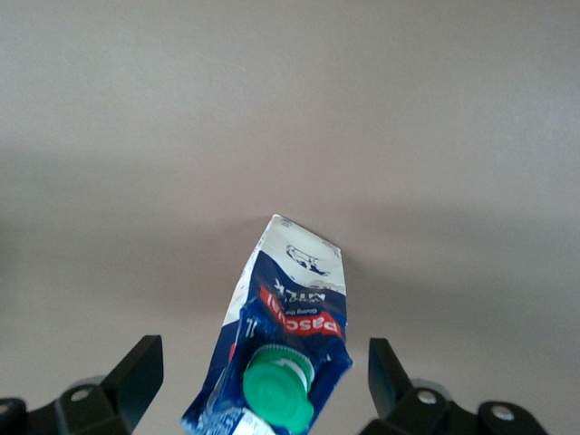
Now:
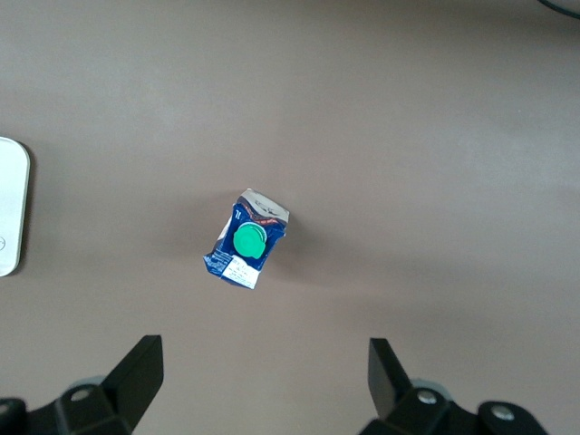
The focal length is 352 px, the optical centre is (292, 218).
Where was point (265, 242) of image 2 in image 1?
[311, 396]
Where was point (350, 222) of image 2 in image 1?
[438, 264]
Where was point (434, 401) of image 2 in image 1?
on the gripper
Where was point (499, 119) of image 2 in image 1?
out of view
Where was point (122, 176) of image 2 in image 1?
[87, 199]
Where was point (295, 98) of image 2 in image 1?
[349, 63]
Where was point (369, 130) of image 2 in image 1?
[476, 114]
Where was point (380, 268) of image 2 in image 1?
[484, 333]
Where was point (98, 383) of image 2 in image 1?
on the gripper
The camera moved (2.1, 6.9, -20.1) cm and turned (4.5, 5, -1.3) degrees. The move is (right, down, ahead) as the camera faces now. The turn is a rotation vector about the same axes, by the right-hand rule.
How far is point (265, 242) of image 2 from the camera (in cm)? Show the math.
Match in image 1: (311, 396)
Lens distortion: small
Corrected for the turn = (311, 396) rotated by (-4.5, -5, 1.3) degrees = (276, 432)
Shift in y = 432 − 242 = 190 px
Pixels from centre = 432 − 218 = 214 px
Depth = (focal length × move down − pixels from centre × move ahead) / shift = (352 × 6.9 − 214 × (-20.1)) / 190 = (2428.8 − (-4301.4)) / 190 = 6730.2 / 190 = 35.4 cm
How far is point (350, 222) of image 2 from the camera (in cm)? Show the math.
Match in image 1: (438, 264)
Lens distortion: small
Corrected for the turn = (438, 264) rotated by (-4.5, -5, 1.3) degrees = (404, 293)
Shift in y = 293 − 222 = 71 px
Pixels from centre = 293 − 218 = 75 px
Depth = (focal length × move down − pixels from centre × move ahead) / shift = (352 × 6.9 − 75 × (-20.1)) / 71 = (2428.8 − (-1507.5)) / 71 = 3936.3 / 71 = 55.4 cm
